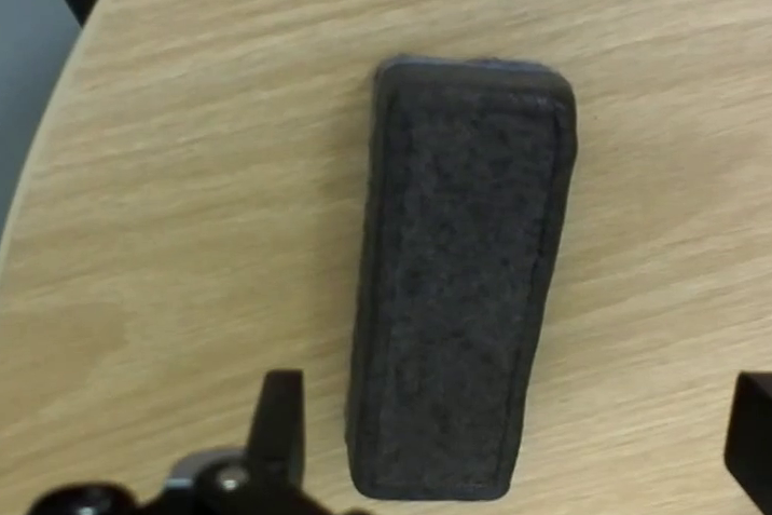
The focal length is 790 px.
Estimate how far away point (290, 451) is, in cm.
12.9
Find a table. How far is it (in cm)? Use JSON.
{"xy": [176, 245], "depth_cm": 22.8}
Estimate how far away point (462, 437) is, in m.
0.239
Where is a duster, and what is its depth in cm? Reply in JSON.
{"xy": [462, 282], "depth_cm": 21.4}
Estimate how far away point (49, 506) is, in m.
0.106
